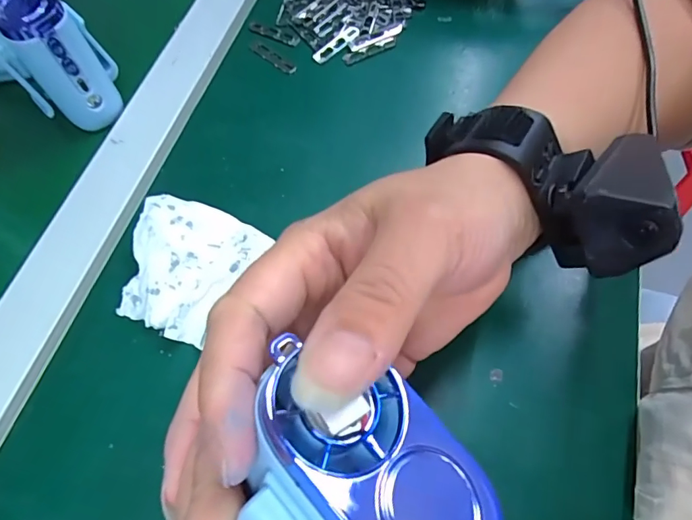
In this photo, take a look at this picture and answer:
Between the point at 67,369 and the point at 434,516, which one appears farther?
the point at 67,369

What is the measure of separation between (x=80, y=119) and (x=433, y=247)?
29.0 centimetres

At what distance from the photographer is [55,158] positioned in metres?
0.322

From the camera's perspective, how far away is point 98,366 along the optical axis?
0.245m

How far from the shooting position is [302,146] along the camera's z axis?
30.4cm

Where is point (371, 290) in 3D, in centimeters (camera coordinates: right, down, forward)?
(0.6, 0.7, 11.5)

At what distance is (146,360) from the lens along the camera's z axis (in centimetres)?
24.4

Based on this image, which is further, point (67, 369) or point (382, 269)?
point (67, 369)

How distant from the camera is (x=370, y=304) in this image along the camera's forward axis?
0.112 metres

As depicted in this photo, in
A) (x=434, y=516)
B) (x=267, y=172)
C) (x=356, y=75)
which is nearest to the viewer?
(x=434, y=516)

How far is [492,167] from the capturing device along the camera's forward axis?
0.168 meters

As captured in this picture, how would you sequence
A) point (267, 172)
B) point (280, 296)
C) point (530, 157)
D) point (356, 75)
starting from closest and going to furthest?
point (280, 296), point (530, 157), point (267, 172), point (356, 75)

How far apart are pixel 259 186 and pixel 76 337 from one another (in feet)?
0.442

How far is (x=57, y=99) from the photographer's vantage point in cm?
29.7

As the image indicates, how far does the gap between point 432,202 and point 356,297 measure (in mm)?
39

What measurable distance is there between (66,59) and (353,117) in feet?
0.580

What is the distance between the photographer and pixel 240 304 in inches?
5.02

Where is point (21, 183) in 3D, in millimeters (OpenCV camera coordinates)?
(-226, -53, 321)

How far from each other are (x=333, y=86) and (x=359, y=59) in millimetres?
32

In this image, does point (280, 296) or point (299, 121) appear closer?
point (280, 296)

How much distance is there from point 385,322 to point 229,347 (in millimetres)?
41

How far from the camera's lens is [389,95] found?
32.1cm

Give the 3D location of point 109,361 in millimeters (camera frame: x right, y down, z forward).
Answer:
(-126, 54, 245)
